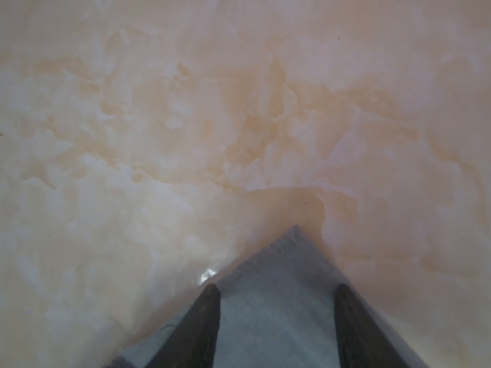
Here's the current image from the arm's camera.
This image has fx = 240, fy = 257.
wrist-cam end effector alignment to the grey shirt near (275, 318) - 0.0 inches right; 0.6 inches down
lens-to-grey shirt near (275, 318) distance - 4.1 inches
